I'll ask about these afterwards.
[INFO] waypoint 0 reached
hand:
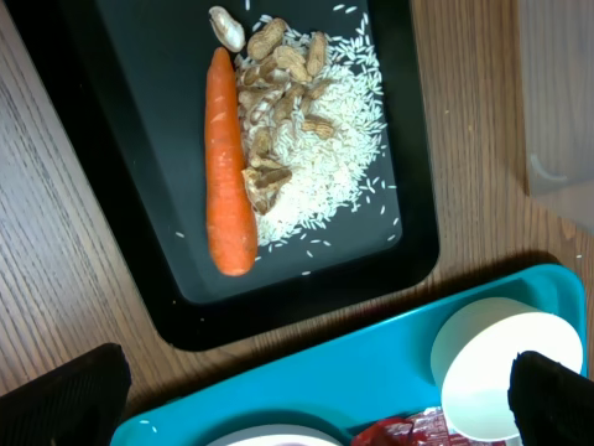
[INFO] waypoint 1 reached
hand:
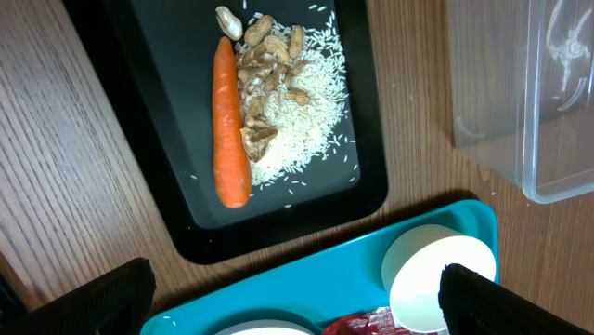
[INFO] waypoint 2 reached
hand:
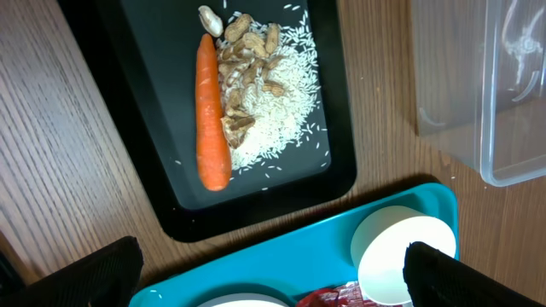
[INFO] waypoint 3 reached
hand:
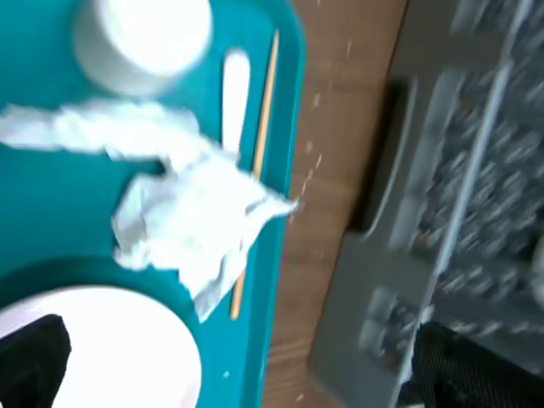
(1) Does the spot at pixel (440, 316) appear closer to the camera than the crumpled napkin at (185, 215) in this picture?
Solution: nope
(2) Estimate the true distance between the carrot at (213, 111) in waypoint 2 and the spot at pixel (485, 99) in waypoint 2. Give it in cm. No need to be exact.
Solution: about 21 cm
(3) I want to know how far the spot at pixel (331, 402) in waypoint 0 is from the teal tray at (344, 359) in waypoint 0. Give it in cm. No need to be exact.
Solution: about 4 cm
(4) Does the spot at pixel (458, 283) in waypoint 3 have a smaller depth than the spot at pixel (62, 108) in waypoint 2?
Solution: nope
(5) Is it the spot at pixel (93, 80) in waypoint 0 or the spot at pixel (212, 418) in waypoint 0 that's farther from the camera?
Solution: the spot at pixel (212, 418) in waypoint 0
